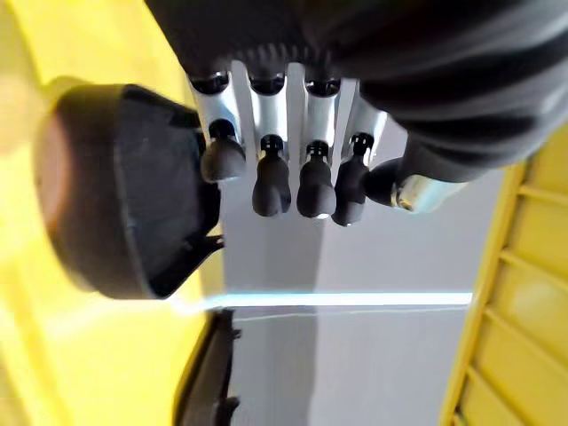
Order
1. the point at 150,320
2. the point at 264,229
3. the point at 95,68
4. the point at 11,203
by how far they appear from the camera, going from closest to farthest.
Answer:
the point at 11,203
the point at 95,68
the point at 150,320
the point at 264,229

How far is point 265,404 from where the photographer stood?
1022mm

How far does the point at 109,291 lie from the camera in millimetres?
173

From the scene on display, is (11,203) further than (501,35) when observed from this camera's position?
Yes

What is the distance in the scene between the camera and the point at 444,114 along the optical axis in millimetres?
54

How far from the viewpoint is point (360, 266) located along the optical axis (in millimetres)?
891

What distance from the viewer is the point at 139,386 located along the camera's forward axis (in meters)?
0.242

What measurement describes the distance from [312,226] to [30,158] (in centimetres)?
73.9

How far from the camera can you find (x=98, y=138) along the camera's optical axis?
0.458ft

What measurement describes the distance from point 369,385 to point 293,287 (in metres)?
0.489

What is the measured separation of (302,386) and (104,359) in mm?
962

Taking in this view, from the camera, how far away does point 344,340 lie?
0.964 m

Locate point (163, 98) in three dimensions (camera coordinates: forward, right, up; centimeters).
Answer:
(20.6, -9.3, 9.7)

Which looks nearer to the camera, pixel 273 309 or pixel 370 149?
pixel 370 149

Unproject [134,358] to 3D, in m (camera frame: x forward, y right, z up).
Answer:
(0.233, -0.130, -0.108)

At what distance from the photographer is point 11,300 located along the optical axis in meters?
0.124

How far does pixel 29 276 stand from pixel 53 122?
0.078 meters

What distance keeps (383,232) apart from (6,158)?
850mm

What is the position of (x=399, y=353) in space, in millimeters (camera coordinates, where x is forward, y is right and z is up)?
(989, 389, -443)

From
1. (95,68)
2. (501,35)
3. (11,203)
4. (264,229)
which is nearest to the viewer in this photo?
(501,35)

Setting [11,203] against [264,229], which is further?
[264,229]

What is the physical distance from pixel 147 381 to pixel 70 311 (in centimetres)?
13.4

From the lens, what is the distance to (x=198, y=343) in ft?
1.383
